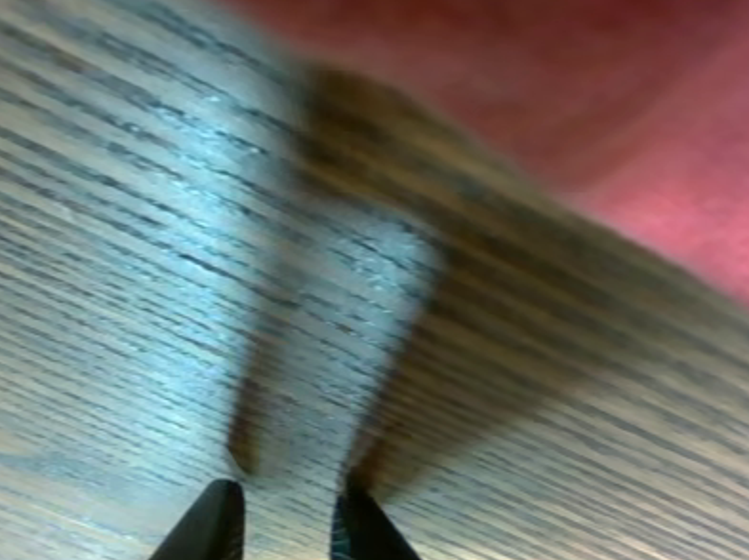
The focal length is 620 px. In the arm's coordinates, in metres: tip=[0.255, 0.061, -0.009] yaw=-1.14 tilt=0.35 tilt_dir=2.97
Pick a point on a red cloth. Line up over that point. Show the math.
Red cloth: at (673, 73)
Spot straight below the gripper: (291, 492)
Offset right in the picture ≈ 0.027 m
Offset up in the picture ≈ 0.071 m
Picture right, in the arm's axes = (cos(yaw), sin(yaw)) = (cos(-1.14), sin(-1.14)) = (0.418, -0.909)
Picture up, in the arm's axes = (-sin(yaw), cos(yaw)) = (0.909, 0.418)
Move = offset right × picture right + offset up × picture up = 0.027 × (0.418, -0.909) + 0.071 × (0.909, 0.418) = (0.076, 0.005) m
Target = tip + move = (0.255, 0.061) + (0.076, 0.005) = (0.331, 0.066) m
Length of the move = √(0.076² + 0.005²) = 0.076 m
Lined up to begin with (within 0.02 m)? 0.076 ≥ 0.02, so no
